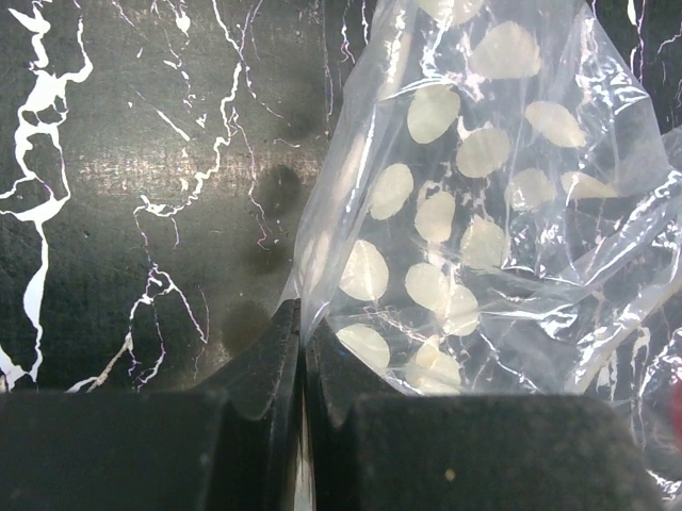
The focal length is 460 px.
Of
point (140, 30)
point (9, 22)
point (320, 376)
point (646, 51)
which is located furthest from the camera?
point (646, 51)

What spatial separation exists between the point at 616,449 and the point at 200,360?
190mm

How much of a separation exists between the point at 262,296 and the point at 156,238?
0.055 metres

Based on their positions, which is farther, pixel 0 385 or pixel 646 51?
pixel 646 51

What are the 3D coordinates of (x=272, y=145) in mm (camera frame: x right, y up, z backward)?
(-32, 51, -214)

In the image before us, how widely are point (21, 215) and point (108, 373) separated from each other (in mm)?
71

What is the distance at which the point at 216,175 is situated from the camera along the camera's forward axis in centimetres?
20.2

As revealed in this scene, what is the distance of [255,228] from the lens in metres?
0.211

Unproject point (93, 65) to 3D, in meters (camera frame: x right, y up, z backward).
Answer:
(-0.099, 0.076, -0.177)

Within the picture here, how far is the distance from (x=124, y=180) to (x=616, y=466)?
191mm

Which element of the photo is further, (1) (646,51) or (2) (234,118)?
(1) (646,51)

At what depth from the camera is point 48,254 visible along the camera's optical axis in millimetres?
171

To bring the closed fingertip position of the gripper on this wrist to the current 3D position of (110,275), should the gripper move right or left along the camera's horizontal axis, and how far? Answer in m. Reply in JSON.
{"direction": "left", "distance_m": 0.081}

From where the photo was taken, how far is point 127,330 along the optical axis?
0.185 metres

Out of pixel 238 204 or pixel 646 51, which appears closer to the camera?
pixel 238 204

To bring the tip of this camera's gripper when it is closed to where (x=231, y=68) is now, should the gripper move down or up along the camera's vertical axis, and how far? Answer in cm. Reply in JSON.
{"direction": "up", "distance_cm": 10.3}

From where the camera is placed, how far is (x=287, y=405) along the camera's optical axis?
0.279 feet

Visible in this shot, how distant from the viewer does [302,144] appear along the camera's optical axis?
0.221 meters

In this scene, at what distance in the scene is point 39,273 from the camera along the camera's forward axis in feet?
0.557

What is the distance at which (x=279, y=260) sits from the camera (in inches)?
8.57

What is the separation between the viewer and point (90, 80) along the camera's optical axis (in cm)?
17.6

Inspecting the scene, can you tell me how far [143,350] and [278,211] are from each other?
86 millimetres

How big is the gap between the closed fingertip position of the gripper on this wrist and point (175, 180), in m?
0.090

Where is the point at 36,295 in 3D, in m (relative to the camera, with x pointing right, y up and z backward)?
(-0.118, -0.015, -0.169)

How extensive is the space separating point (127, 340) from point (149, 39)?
0.126 m

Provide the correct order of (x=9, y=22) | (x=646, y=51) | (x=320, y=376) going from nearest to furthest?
1. (x=320, y=376)
2. (x=9, y=22)
3. (x=646, y=51)

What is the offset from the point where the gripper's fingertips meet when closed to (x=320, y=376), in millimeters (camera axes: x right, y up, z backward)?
(9, -4, 62)
